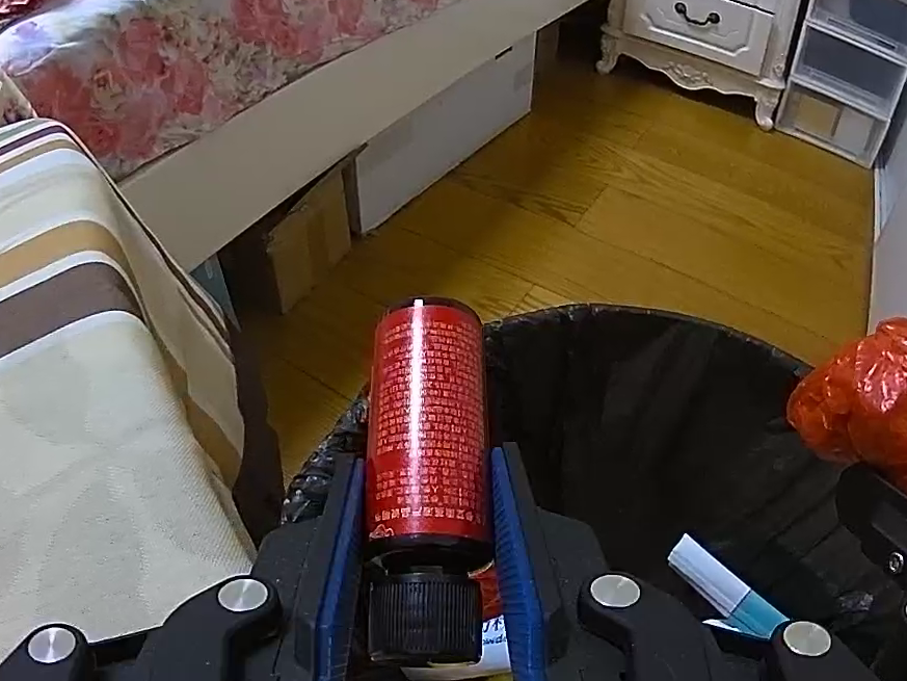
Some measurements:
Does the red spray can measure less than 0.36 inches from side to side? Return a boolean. false
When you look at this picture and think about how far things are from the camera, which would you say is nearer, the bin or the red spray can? the red spray can
